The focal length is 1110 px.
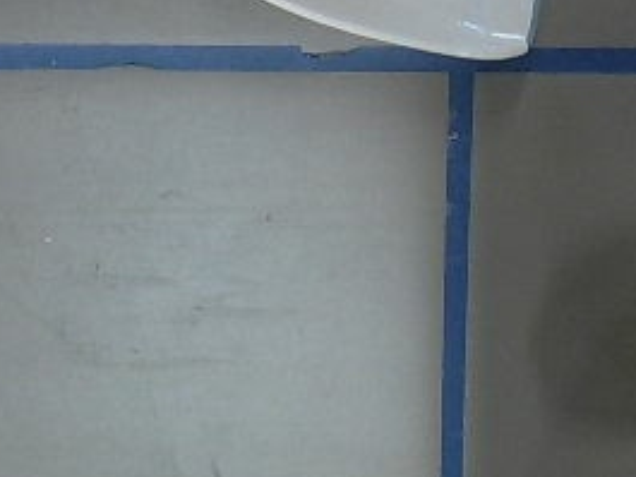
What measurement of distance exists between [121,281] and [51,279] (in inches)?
1.14

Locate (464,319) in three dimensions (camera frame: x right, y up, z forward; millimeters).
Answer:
(62, -34, 463)

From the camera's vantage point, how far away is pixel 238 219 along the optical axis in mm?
465

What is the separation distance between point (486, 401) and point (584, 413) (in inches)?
1.68

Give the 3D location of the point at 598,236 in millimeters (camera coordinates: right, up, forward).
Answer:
(116, 1, 454)

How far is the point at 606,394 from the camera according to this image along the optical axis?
46.3cm

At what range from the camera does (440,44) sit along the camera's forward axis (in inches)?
16.71

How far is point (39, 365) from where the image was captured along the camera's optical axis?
18.85 inches

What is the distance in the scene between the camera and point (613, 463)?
0.466 m

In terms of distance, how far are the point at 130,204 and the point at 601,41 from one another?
0.662ft

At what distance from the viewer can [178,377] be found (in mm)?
476

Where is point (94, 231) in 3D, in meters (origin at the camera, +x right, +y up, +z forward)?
(-0.092, 0.002, 0.470)

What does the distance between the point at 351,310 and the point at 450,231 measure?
0.053 meters

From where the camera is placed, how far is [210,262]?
0.468 m

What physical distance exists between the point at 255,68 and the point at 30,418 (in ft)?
0.585

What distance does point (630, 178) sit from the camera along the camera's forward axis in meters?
0.451

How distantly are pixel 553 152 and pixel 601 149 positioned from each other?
0.019 meters

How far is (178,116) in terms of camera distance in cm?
46.2
